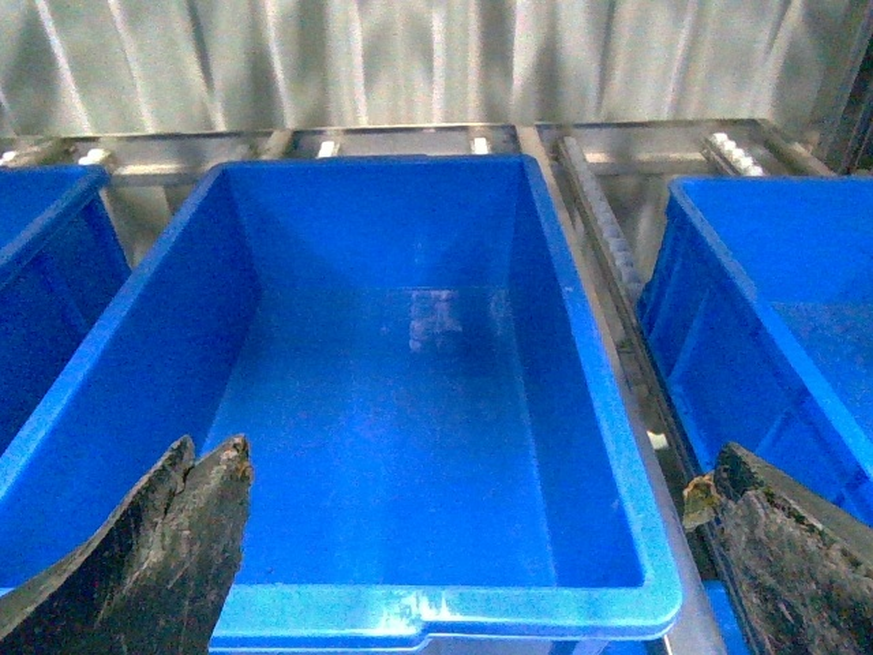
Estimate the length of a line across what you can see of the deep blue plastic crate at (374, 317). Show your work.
True size ≈ 35.6 cm
Opposite edges: (39, 410), (620, 398)
Size in the image = √((620 - 39)² + (410 - 398)²) = 581 px
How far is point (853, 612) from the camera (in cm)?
6.9
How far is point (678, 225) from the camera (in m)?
0.550
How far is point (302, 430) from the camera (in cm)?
53.5
